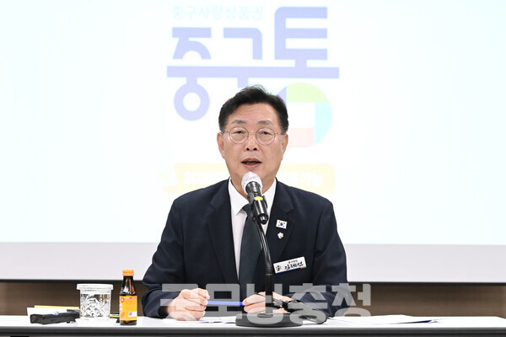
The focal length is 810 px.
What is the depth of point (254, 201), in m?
1.97
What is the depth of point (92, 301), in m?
2.00
